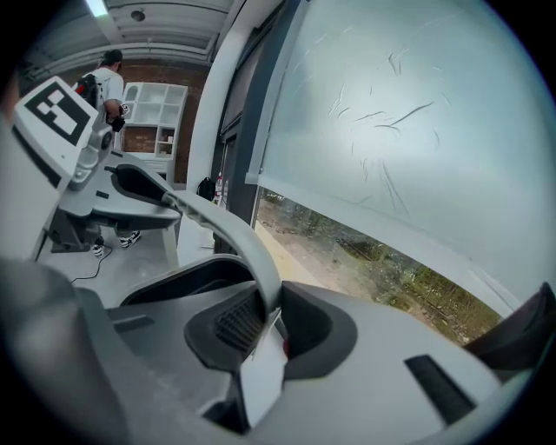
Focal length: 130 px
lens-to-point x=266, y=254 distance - 98 mm
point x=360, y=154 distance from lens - 217 mm
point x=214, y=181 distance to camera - 1233 mm
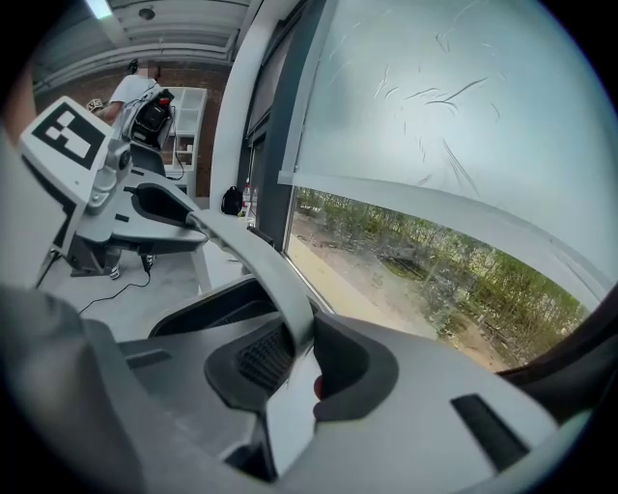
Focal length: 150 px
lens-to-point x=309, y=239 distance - 513 mm
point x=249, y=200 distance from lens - 1150 mm
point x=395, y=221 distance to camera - 254 mm
